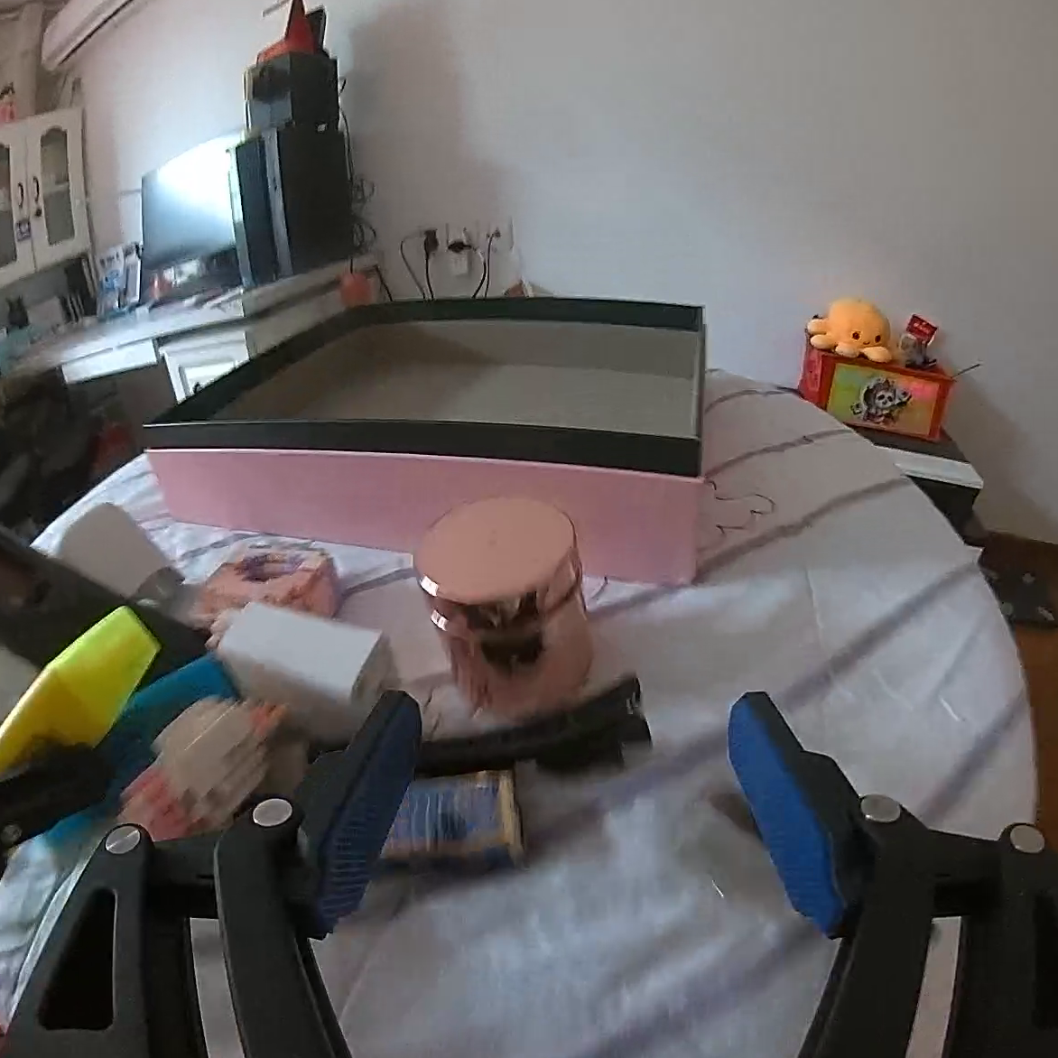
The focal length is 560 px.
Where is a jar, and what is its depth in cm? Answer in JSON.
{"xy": [499, 570], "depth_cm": 14.3}
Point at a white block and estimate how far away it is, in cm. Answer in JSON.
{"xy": [323, 668], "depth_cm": 13.2}
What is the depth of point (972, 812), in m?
0.118
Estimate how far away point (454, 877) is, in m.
0.117
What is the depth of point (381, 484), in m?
0.207
